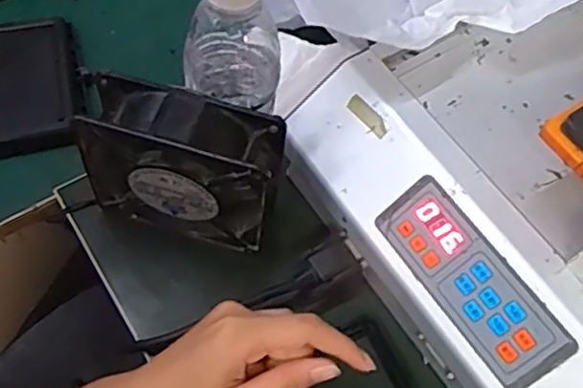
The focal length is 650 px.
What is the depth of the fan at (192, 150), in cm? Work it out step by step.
Edges: (73, 125), (278, 187)
Actual size ≈ 13.8 cm
Apparent size = √((278 − 73)² + (187 − 125)²) = 214 px
Distance = focal length × actual size ÷ apparent size = 650 × 13.8 ÷ 214 = 41.9 cm
